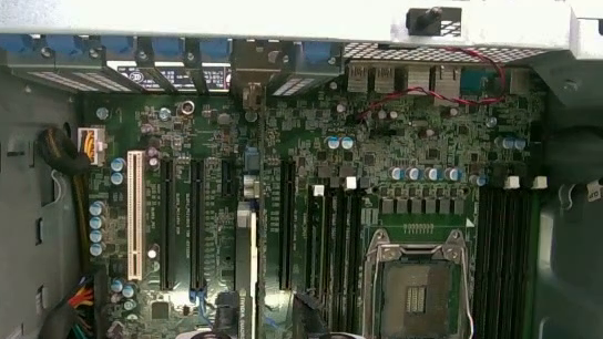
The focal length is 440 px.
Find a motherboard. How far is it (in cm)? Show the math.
Location: (335, 193)
Edges: (106, 270), (479, 227)
Size in pixels = sqrt((479 - 106)^2 + (270 - 227)^2) = 375 px
Physical size ≈ 26.6 cm
Depth = focal length * physical size / size in pixels = 440 * 26.6 / 375 = 31.2 cm
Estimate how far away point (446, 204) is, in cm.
30.3
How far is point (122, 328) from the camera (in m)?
0.304
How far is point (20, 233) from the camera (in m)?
0.217
